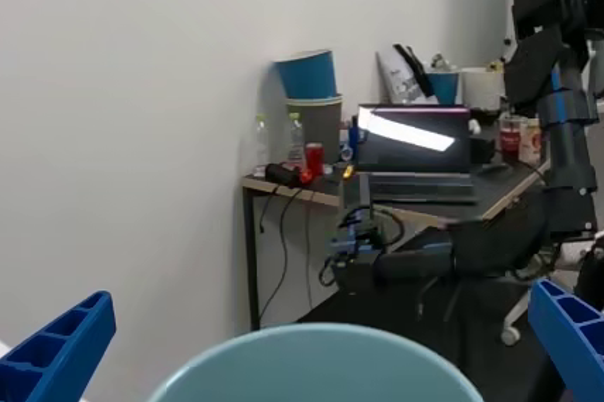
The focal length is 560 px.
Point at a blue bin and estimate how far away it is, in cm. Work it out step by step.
Pixel: (311, 74)
Edge pixels: (281, 79), (333, 73)
Size in the image = sqrt((333 - 281)^2 + (79 - 73)^2) = 52 px
Physical size: about 17.6 cm
Distance = focal length * physical size / size in the image = 560 * 17.6 / 52 = 189.5 cm
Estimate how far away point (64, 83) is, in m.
1.320
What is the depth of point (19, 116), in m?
1.241
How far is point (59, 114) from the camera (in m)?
1.321
